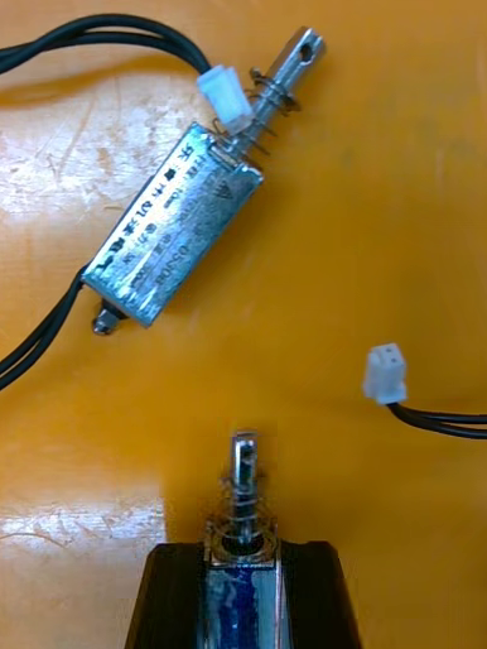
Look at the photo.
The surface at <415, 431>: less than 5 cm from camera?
No
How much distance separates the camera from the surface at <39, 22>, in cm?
Looks like 8.1 cm.
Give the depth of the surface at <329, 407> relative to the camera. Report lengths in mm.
Somewhere near 99 mm.
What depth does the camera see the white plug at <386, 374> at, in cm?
7.2 cm or so.
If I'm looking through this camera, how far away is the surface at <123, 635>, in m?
It's about 0.115 m away.
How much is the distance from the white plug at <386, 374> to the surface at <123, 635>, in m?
About 0.092 m.
